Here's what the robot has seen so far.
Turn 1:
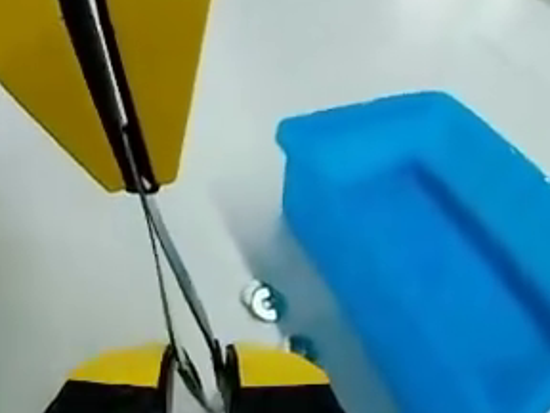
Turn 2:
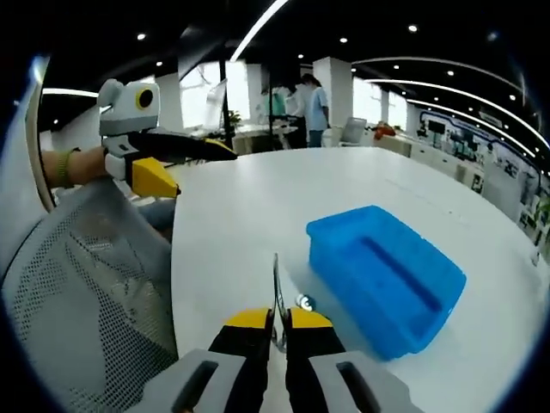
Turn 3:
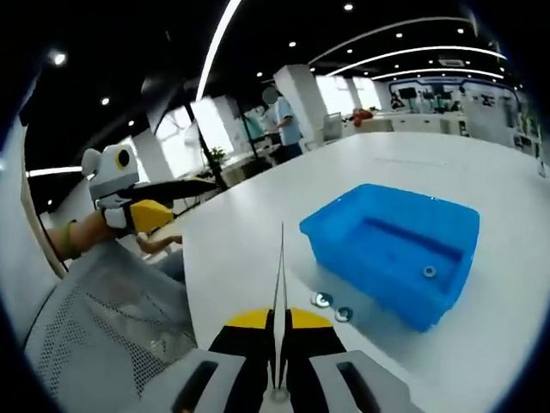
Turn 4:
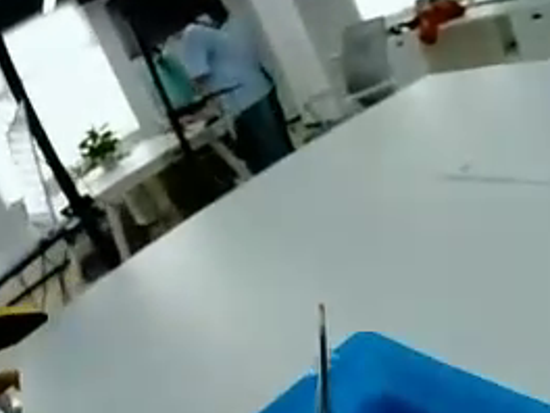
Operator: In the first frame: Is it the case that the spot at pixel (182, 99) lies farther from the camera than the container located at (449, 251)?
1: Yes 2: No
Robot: 2
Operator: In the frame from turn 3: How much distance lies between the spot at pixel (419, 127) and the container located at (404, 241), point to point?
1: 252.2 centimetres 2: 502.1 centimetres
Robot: 1
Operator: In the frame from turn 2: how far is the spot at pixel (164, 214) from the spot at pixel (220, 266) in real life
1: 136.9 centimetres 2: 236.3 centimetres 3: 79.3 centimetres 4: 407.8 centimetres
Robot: 3
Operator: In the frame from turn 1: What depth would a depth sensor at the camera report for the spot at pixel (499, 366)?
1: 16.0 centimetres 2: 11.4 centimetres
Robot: 1
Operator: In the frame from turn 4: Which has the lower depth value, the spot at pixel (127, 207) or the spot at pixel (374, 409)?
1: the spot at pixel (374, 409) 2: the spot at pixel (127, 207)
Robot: 1
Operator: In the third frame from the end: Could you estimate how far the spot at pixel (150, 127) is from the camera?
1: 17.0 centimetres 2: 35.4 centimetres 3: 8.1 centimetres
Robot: 1
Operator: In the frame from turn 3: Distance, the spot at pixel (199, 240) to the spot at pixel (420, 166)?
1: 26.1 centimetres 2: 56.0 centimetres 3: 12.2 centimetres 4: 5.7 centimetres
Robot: 2
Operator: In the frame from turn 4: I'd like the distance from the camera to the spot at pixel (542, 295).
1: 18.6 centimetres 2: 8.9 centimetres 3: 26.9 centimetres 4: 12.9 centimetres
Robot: 3
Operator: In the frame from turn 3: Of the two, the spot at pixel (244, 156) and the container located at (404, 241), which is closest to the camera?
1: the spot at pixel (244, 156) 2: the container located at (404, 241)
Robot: 2
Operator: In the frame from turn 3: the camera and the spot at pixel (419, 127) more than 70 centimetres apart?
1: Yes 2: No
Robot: 1
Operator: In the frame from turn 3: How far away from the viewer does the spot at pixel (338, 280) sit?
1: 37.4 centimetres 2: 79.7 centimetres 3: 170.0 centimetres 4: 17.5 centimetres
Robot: 4
